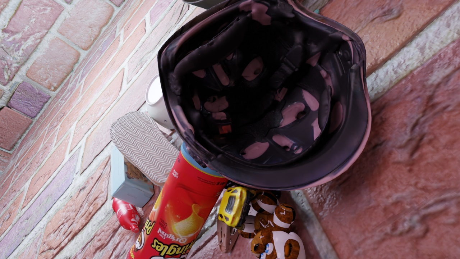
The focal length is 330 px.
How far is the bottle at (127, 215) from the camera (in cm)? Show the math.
Edge pixels: (118, 199), (135, 233)
True size ≈ 8.1 cm
Size in pixels = √((135 - 118)² + (233 - 199)²) = 38 px
Distance = focal length · true size / size in pixels = 330 · 8.1 / 38 = 70.3 cm
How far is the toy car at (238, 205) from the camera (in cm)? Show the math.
Edge pixels: (241, 186), (229, 226)
True size ≈ 5.2 cm
Size in pixels = √((241 - 229)² + (226 - 186)²) = 42 px
Distance = focal length · true size / size in pixels = 330 · 5.2 / 42 = 40.9 cm
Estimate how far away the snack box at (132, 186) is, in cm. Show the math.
Edge pixels: (111, 153), (153, 194)
True size ≈ 13.5 cm
Size in pixels = √((153 - 111)² + (194 - 153)²) = 59 px
Distance = focal length · true size / size in pixels = 330 · 13.5 / 59 = 75.5 cm
